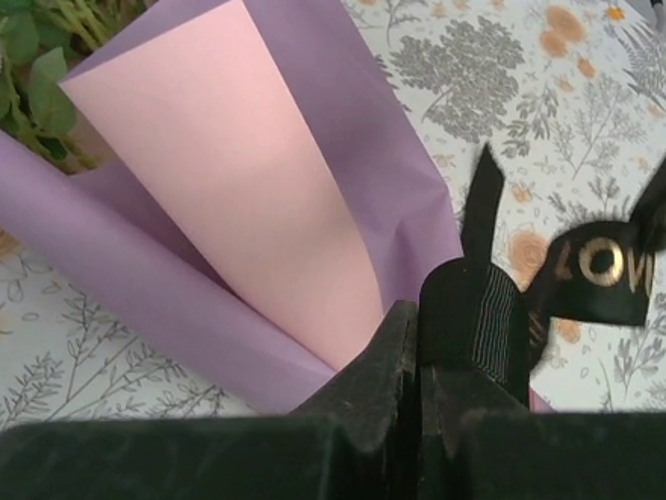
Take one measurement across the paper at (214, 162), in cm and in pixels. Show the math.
True size ≈ 13.9 cm
Endpoints: (151, 40), (312, 351)
Size in the image = √((312 - 151)² + (351 - 40)²) = 350 px
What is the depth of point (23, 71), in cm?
28.9
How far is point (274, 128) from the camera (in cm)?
21.7
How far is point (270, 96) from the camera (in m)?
0.212
